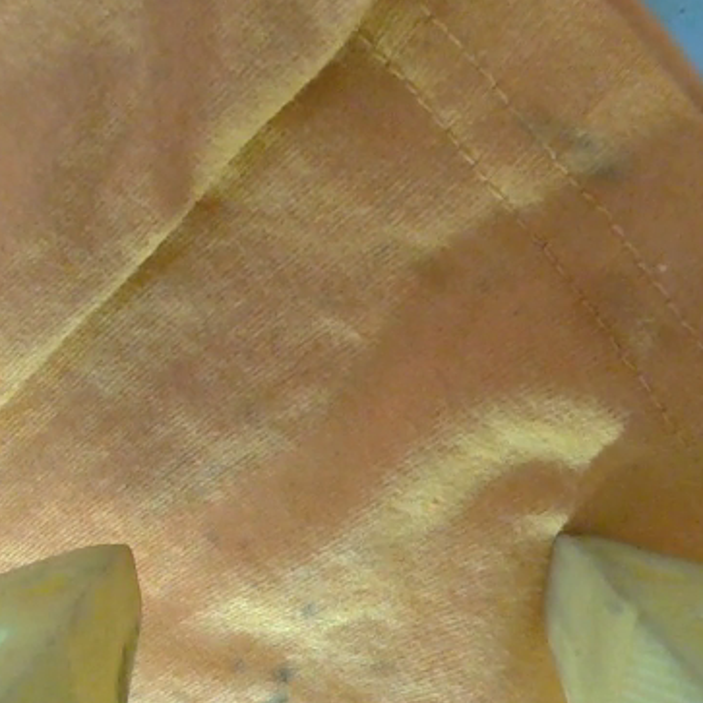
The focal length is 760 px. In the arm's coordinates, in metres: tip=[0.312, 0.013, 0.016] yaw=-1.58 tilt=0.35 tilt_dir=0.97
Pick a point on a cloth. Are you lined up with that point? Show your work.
Cloth: pixel (225, 196)
Going straight down, the gripper lands at: (361, 546)
Gap right in the image ≈ -0.016 m
Gap up in the image ≈ 0.046 m
Image right, in the arm's axes = (cos(yaw), sin(yaw)) = (cos(-1.58), sin(-1.58)) = (-0.009, -1.000)
Image up, in the arm's axes = (-sin(yaw), cos(yaw)) = (1.000, -0.009)
Move = gap right × image right + gap up × image up = -0.016 × (-0.009, -1.000) + 0.046 × (1.000, -0.009) = (0.046, 0.016) m
New position = tip + move = (0.312, 0.013) + (0.046, 0.016) = (0.358, 0.029) m
Length of the move = √(0.046² + 0.016²) = 0.049 m
Lined up (within 0.02 m)? 0.049 ≥ 0.02, so no
